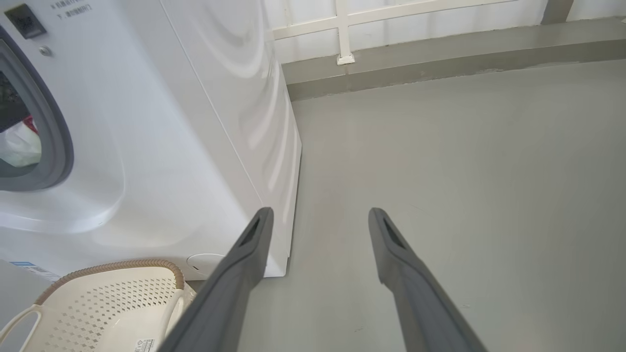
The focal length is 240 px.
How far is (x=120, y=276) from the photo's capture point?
45.0 centimetres

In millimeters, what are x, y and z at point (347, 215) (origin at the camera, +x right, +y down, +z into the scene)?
(87, 47, 604)

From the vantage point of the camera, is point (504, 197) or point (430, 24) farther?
point (430, 24)

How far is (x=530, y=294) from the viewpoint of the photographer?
40.9 centimetres

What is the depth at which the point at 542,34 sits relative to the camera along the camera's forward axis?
0.95 metres

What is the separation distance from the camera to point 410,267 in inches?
3.05

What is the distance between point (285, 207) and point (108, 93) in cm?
37.5

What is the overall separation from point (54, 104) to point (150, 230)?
199 mm

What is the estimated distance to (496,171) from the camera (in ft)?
1.99

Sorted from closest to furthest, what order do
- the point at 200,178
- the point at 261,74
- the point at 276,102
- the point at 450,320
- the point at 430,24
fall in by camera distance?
the point at 450,320 → the point at 200,178 → the point at 261,74 → the point at 276,102 → the point at 430,24

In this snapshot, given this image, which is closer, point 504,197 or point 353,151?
point 504,197

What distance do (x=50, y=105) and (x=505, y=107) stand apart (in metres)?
1.08

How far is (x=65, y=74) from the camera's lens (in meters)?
0.21

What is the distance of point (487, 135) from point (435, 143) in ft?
0.50

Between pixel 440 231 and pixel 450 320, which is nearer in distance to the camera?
pixel 450 320

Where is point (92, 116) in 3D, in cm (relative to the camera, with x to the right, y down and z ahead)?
(-23.3, -8.5, 24.6)

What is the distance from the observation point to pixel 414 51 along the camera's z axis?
1.05m

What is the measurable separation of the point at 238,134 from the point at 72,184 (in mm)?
247

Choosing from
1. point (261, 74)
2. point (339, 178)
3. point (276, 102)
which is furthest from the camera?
point (339, 178)

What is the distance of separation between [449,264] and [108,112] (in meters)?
0.57

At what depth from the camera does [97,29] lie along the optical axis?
0.17 m

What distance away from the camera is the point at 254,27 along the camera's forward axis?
1.479ft

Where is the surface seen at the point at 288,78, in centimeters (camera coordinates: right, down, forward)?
(-11.1, -53.7, 108.5)
